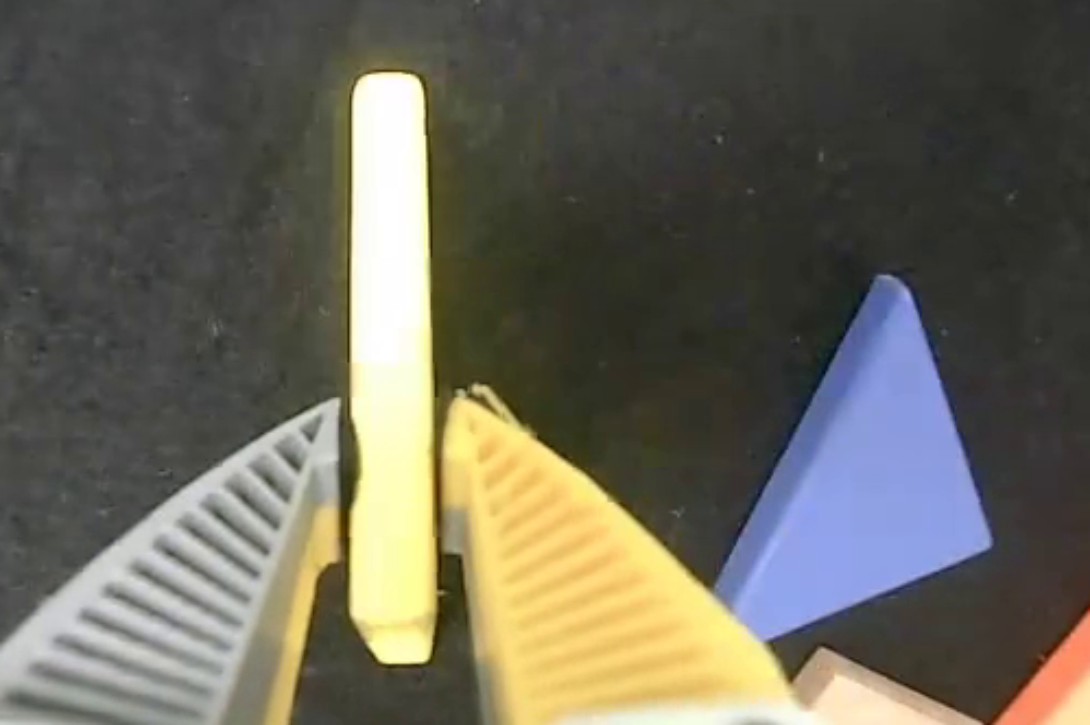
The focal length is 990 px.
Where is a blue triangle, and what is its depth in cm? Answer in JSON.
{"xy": [868, 468], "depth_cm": 13.5}
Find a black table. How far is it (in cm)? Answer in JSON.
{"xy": [64, 99], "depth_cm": 12.1}
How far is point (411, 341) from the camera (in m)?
0.119
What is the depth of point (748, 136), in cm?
12.5
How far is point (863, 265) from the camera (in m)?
0.131
